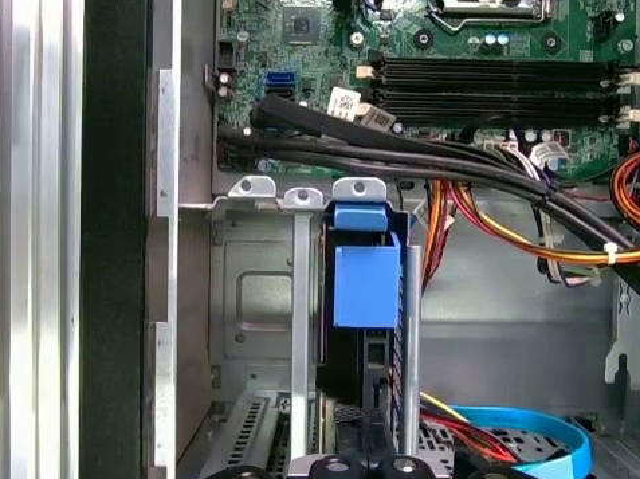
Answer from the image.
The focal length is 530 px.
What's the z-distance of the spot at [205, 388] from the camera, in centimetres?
29.9 centimetres
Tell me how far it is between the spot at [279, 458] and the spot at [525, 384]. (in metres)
0.164 metres
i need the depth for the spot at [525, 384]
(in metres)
0.326 metres
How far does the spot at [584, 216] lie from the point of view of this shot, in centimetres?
23.7 centimetres
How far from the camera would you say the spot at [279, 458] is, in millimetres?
251 millimetres
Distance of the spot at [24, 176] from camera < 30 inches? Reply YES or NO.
YES
